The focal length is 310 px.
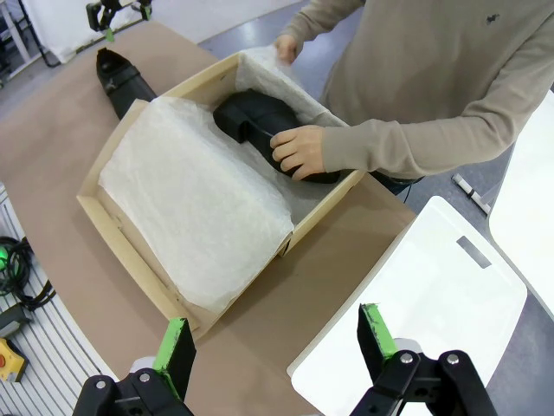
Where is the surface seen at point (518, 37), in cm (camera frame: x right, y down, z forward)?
(36.7, -27.0, 32.0)

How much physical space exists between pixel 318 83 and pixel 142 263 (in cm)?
180.4

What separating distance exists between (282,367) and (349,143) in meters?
0.360

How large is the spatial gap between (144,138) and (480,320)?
26.62 inches

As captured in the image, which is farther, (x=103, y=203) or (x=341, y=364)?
(x=103, y=203)

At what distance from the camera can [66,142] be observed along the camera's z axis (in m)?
0.575

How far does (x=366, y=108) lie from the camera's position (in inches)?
24.41

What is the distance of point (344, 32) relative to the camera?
7.413 feet

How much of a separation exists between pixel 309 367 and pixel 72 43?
2.677 meters

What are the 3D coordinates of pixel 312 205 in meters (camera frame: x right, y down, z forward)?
(0.064, -0.016, 0.568)

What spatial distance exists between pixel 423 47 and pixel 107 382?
1.921 feet

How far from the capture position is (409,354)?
92 mm

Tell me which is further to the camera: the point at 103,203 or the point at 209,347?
the point at 103,203

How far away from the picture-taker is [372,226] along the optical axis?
566 mm

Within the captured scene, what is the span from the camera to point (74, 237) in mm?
498

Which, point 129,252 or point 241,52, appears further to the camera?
point 241,52

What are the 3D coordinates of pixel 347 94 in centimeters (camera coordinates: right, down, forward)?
(15.6, -26.8, 65.8)

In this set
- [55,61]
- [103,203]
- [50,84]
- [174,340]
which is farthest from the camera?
[55,61]

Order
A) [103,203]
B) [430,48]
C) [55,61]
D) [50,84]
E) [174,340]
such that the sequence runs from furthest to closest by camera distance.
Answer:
1. [55,61]
2. [50,84]
3. [103,203]
4. [430,48]
5. [174,340]

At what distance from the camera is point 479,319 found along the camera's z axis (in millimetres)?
473

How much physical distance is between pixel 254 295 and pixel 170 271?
141mm

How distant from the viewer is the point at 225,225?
43.9cm

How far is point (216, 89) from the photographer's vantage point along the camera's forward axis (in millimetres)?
592
